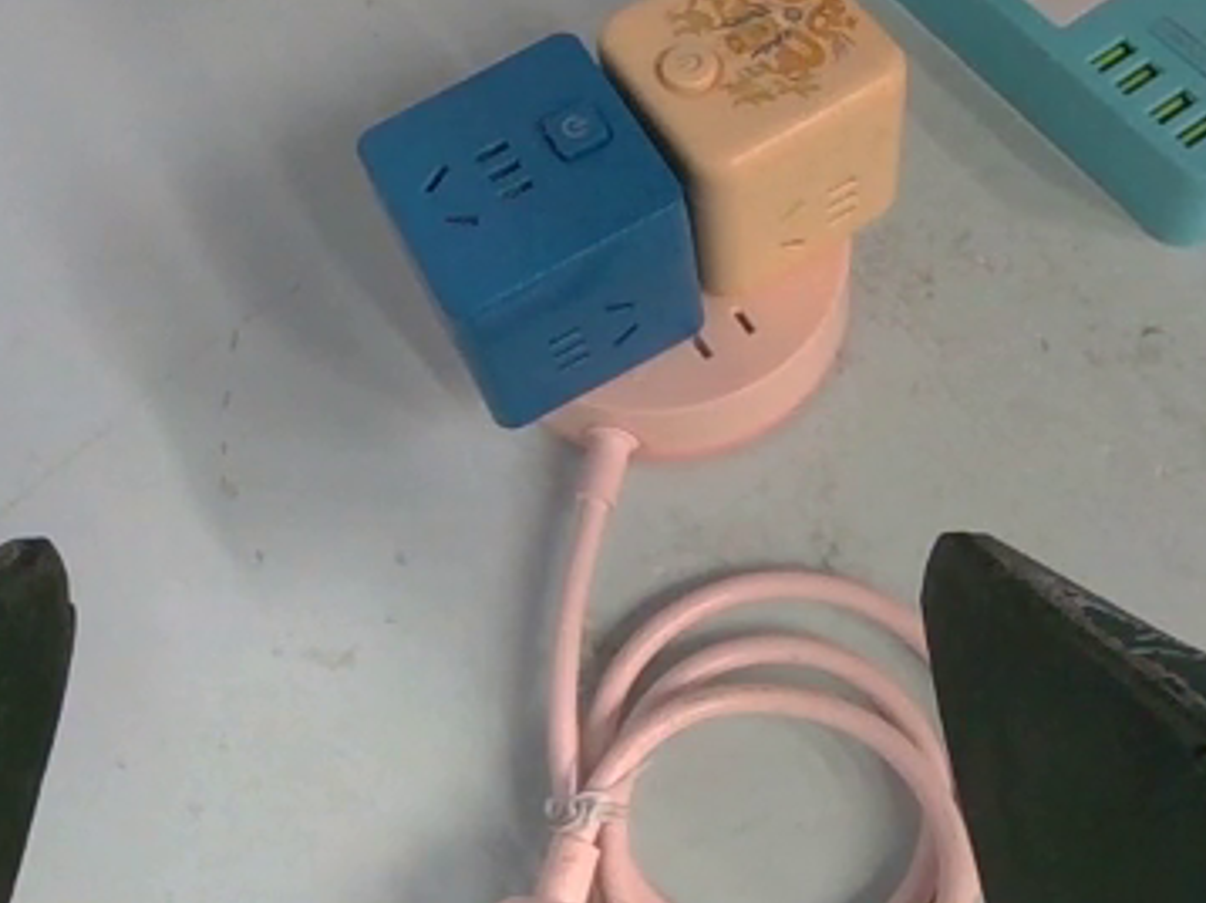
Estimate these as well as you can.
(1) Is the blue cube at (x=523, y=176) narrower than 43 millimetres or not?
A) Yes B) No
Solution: B) No
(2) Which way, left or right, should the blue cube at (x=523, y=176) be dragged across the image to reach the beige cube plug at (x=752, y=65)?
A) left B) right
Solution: B) right
